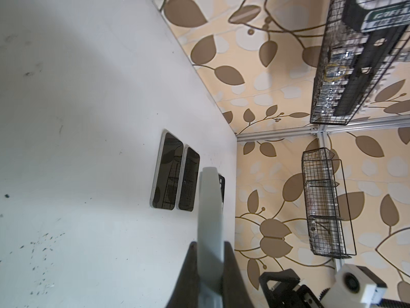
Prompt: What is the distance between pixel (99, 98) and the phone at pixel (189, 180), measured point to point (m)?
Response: 0.257 m.

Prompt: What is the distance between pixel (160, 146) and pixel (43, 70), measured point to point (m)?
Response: 0.196 m.

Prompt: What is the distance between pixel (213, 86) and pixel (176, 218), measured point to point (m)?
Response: 0.452 m.

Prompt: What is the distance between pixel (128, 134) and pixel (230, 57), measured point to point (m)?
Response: 0.389 m.

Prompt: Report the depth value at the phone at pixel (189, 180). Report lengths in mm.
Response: 437 mm.

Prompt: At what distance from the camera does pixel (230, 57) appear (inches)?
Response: 20.3 in.

